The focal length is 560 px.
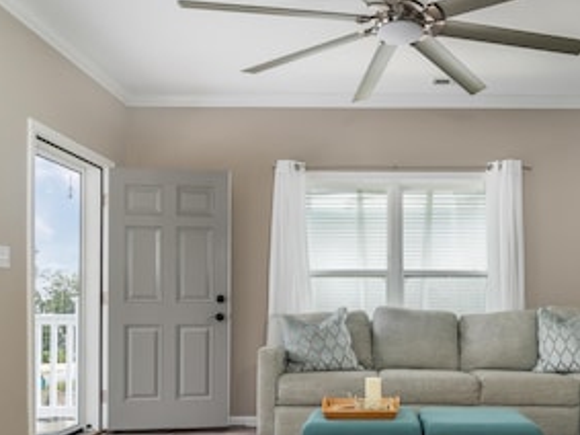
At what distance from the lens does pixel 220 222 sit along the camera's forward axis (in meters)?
4.66

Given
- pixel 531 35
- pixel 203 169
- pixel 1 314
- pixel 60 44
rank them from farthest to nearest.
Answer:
1. pixel 203 169
2. pixel 60 44
3. pixel 1 314
4. pixel 531 35

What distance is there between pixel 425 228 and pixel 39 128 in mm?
2838

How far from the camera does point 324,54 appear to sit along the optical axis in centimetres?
407

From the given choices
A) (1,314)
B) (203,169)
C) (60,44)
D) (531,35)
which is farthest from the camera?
(203,169)

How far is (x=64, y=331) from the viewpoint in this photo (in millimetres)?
5257

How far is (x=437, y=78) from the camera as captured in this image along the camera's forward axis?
433cm

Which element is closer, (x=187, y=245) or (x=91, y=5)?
(x=91, y=5)

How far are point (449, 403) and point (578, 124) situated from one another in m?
2.68

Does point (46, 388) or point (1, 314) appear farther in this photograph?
point (46, 388)

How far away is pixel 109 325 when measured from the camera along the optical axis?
4.53m

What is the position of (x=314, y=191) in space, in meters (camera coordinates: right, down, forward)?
(0.24, -0.20, 4.87)

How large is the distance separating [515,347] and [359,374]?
125 cm

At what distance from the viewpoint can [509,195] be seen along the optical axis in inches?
174

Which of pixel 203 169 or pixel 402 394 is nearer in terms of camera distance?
pixel 402 394

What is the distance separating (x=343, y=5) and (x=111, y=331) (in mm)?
2903

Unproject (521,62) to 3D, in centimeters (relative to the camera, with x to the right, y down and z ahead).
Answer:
(168, -110, 396)

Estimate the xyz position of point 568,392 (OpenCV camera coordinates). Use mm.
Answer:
(1846, 1150, 3311)

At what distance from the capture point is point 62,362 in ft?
17.1

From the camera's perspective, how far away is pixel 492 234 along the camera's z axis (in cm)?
442

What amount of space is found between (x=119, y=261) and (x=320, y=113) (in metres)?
2.01

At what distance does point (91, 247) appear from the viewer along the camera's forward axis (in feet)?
15.3

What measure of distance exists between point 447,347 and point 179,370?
6.96 feet
